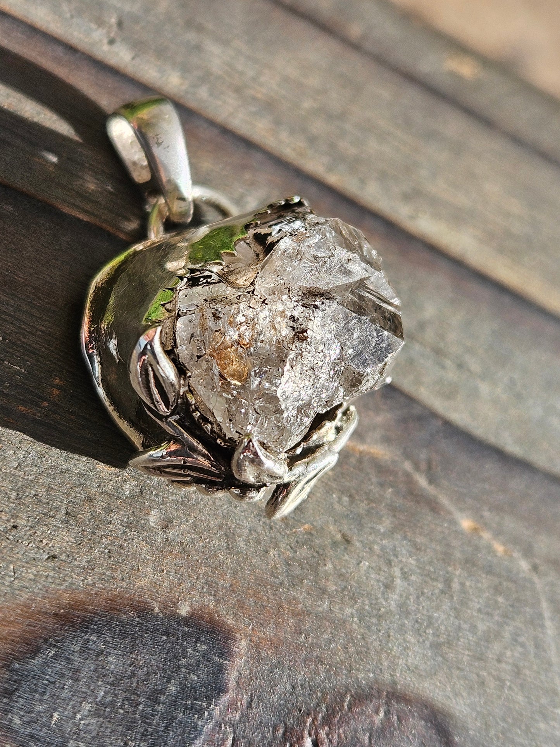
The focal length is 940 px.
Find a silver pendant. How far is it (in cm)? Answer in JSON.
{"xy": [235, 328], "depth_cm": 7.6}
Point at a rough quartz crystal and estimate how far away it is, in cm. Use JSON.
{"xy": [287, 328], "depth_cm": 7.6}
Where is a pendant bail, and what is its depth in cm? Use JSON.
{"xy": [154, 152], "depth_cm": 8.6}
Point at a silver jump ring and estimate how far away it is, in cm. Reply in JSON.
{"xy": [197, 199], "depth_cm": 9.2}
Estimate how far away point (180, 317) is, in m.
0.076
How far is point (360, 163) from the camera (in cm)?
10.8
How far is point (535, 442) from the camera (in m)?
0.110
